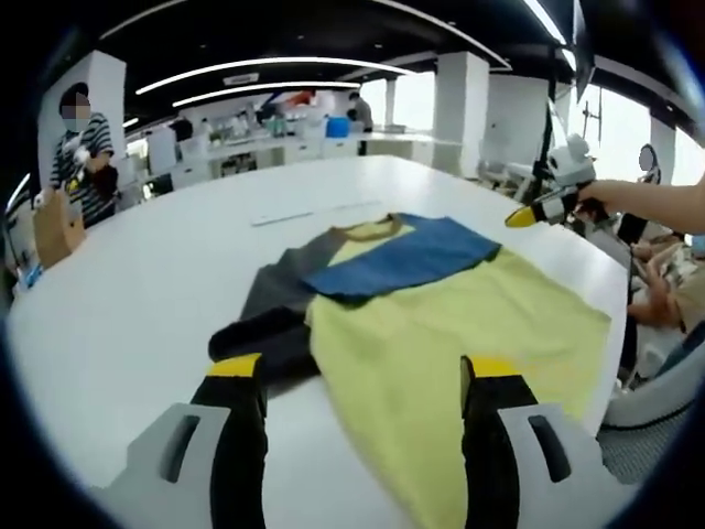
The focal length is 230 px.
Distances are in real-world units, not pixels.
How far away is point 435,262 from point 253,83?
252.80 inches

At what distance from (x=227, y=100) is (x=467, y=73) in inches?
209.50

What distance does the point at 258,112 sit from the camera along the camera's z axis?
4531 millimetres

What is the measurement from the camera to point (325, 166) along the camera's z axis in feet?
2.804

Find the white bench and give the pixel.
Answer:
(143, 298)

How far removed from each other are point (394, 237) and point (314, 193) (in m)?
0.297

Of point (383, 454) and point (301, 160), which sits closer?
point (383, 454)

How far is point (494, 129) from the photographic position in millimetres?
3469

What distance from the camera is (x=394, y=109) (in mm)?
4914

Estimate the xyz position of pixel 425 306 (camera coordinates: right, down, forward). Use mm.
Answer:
(70, 51, 248)

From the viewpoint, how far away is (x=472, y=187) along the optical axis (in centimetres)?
68.7

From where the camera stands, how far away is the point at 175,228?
1.385 feet

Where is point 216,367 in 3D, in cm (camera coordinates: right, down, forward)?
(-6.8, 5.0, 8.5)

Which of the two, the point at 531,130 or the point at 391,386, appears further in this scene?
the point at 531,130

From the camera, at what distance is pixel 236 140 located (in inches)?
162.21

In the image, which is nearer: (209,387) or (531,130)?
(209,387)

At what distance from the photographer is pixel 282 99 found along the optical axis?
4.611m

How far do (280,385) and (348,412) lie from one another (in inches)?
2.45
